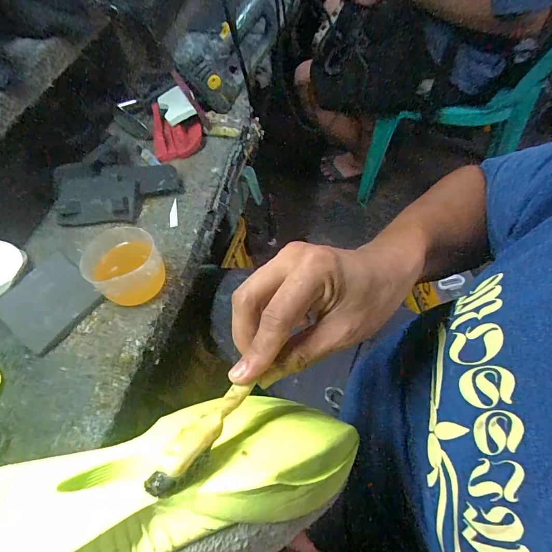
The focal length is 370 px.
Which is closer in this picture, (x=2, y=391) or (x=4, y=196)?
(x=2, y=391)

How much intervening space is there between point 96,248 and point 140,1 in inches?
18.03

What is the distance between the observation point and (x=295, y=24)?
0.83 meters

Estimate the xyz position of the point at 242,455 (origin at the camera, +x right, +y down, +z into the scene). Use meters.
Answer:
(-0.017, 0.093, 0.190)

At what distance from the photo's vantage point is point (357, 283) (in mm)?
234

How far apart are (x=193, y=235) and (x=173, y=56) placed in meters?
0.36

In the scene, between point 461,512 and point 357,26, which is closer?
point 461,512

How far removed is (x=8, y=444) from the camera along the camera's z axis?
0.46 metres

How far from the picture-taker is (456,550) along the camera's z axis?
24.8 centimetres

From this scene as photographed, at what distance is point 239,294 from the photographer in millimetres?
238

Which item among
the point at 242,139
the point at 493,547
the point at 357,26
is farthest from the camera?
the point at 357,26

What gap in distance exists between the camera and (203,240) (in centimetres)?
60.7

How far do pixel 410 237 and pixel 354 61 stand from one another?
783 mm

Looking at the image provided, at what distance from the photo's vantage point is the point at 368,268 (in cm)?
24.1

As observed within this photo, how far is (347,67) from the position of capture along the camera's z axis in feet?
3.02

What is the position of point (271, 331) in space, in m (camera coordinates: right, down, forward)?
(-0.003, 0.033, 0.219)

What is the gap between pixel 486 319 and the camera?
0.891 ft

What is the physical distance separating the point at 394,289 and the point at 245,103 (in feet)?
2.09

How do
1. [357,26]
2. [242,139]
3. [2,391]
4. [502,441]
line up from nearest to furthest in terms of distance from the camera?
[502,441] < [2,391] < [242,139] < [357,26]

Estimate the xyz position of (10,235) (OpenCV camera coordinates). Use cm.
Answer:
(-41.8, -6.4, 57.5)

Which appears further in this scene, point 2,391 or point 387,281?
point 2,391

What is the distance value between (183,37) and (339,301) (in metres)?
0.65

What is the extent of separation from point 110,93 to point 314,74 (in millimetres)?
504
